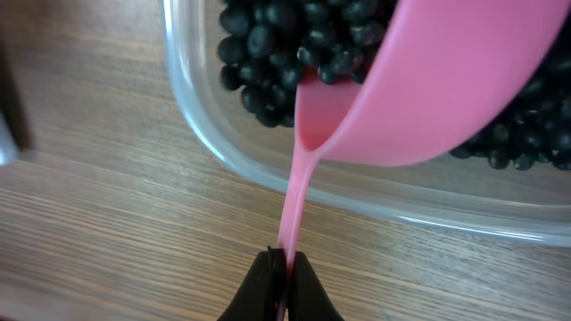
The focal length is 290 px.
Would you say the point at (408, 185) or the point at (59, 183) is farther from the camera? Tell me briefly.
Probably the point at (59, 183).
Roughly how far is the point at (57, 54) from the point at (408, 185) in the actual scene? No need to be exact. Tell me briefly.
Around 9 inches.
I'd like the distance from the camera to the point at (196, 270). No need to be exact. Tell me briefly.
Roughly 9 inches from the viewpoint.
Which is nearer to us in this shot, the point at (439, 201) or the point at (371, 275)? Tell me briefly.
The point at (439, 201), by the look of it.
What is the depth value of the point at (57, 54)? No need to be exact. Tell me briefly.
Depth: 7 inches.
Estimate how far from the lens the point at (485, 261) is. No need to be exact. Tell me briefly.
7 inches, roughly.
